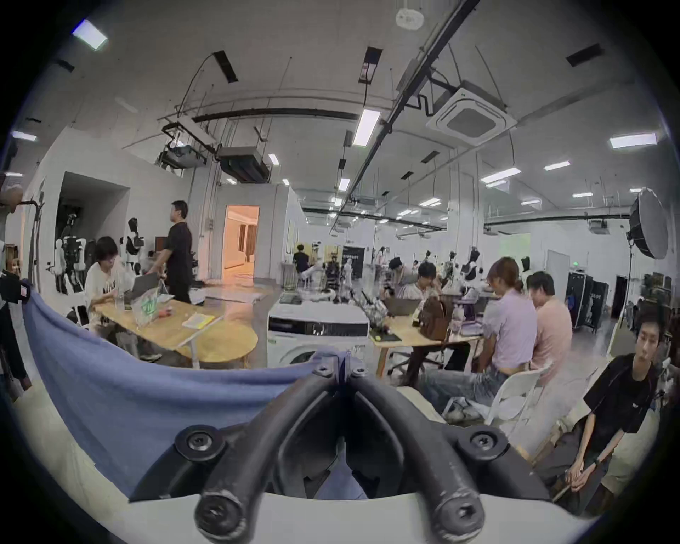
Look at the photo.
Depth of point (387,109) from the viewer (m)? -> 2.974 m from the camera.
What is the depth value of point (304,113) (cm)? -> It's about 286.4 cm away.
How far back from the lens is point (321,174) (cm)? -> 717.5 cm or so.
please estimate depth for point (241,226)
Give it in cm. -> It's about 568.8 cm away.
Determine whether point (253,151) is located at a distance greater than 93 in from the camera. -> Yes
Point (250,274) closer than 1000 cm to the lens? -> Yes
